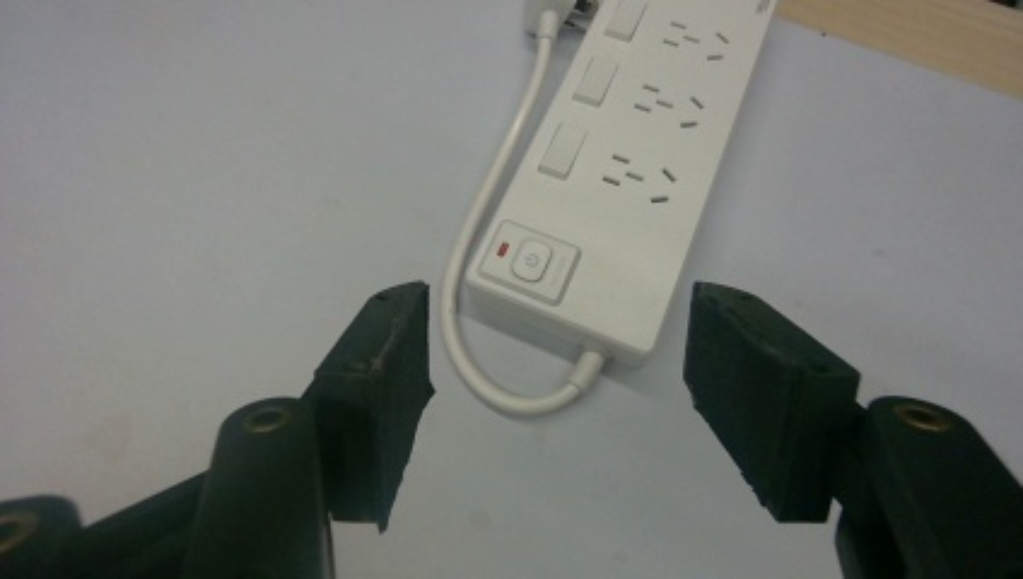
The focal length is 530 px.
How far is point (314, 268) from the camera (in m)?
0.255
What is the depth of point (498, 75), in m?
0.292
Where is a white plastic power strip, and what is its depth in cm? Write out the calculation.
Location: (628, 182)
Edges: (539, 126), (709, 187)
Size in the image = √((709 − 539)² + (187 − 126)²) = 181 px
Physical size ≈ 8.4 cm
Depth = focal length × physical size / size in the image = 530 × 8.4 / 181 = 24.6 cm
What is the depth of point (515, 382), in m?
0.234
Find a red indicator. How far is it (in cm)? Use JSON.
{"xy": [505, 249], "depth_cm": 22.7}
